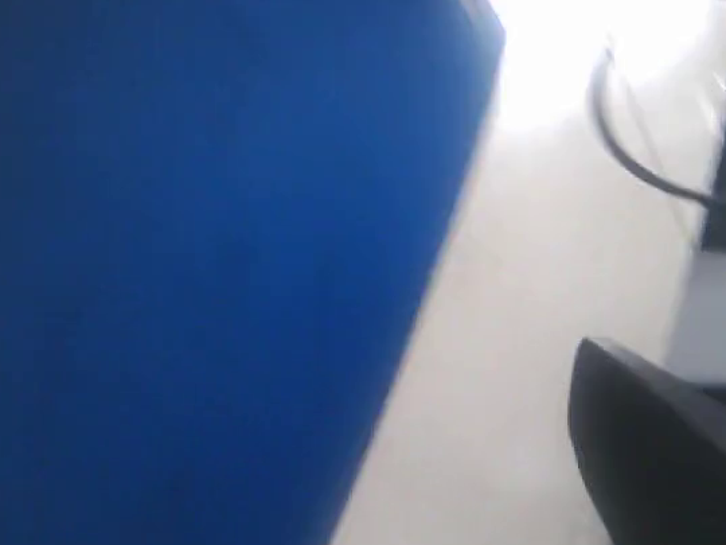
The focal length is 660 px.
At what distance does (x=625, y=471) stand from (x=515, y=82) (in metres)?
0.42

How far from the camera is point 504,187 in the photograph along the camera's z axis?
1.383 feet

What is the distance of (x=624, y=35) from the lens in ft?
2.03

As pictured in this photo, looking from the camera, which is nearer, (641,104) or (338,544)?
(338,544)

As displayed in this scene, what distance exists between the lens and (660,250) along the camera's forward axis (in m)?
0.57

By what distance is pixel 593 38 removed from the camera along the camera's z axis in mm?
568

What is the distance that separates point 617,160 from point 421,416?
0.33 m

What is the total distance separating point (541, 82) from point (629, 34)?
20.9 cm

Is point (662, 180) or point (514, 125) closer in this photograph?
point (514, 125)

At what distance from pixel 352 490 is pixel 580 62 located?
0.41m

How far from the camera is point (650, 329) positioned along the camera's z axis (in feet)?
1.70

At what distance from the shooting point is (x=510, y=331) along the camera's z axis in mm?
393

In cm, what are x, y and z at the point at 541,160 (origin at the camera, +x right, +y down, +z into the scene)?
(12.4, -7.8, 45.8)

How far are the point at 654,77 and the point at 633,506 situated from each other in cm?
67.3

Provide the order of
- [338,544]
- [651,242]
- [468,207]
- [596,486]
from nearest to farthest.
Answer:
[596,486]
[338,544]
[468,207]
[651,242]

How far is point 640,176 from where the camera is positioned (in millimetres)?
579

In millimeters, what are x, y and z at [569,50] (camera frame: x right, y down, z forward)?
(167, -179, 531)

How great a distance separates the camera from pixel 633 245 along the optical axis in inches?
20.92

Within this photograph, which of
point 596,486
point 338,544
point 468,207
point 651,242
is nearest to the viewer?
point 596,486

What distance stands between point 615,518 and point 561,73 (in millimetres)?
500

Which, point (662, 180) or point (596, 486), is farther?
point (662, 180)

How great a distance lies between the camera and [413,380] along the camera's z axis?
1.077ft

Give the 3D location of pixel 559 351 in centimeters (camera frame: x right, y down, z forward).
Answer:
(12.4, 5.0, 42.5)
